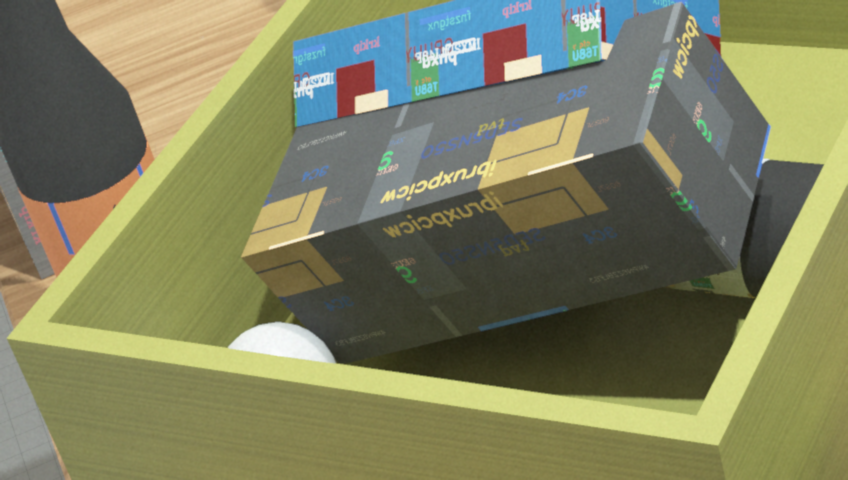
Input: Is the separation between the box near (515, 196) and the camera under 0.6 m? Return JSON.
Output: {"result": false}
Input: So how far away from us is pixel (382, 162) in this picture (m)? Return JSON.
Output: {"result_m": 0.940}
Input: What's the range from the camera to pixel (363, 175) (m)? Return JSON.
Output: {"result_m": 0.942}
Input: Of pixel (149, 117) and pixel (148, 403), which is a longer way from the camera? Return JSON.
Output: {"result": "pixel (149, 117)"}
